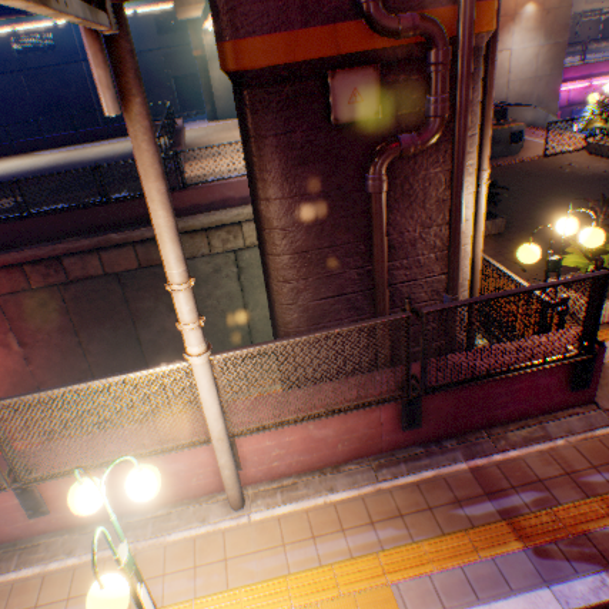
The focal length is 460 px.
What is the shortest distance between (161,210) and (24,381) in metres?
15.9

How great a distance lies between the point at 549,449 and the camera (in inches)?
243

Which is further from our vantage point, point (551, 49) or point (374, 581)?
point (551, 49)

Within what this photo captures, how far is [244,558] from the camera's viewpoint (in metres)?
5.25

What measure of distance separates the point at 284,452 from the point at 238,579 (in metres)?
1.42

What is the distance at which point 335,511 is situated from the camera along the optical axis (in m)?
5.65

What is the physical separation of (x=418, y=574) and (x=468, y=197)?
4627 millimetres

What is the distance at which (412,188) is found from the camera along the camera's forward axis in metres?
6.14

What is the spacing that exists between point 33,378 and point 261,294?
8942 millimetres

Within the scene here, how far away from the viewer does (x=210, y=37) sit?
1191 inches

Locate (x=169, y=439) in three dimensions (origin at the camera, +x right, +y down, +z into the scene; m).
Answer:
(-1.53, 1.49, 5.11)

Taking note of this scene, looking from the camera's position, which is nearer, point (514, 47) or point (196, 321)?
point (196, 321)

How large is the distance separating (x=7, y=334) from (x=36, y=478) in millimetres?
12652

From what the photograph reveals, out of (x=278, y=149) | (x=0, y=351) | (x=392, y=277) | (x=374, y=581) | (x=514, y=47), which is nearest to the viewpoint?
(x=374, y=581)

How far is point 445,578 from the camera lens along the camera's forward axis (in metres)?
4.95

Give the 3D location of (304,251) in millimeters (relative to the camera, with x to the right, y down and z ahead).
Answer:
(-22, -743, 6227)

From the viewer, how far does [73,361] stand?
642 inches

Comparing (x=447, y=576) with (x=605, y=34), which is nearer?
(x=447, y=576)

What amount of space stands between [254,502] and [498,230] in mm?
8551

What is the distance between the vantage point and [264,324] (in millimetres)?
17418

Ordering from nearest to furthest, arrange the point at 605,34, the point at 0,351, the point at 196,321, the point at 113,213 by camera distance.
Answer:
1. the point at 196,321
2. the point at 113,213
3. the point at 0,351
4. the point at 605,34

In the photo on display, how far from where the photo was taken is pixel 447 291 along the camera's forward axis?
22.2 feet

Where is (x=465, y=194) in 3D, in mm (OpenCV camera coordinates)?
(2199, -1542, 6405)
